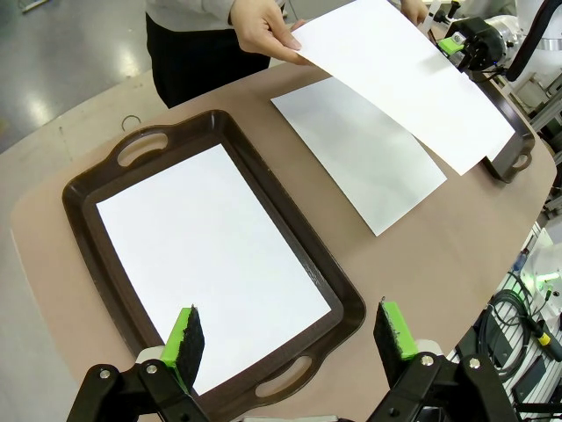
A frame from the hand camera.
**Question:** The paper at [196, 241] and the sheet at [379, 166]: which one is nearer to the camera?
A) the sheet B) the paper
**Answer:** B

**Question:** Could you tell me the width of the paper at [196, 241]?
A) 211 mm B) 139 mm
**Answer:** A

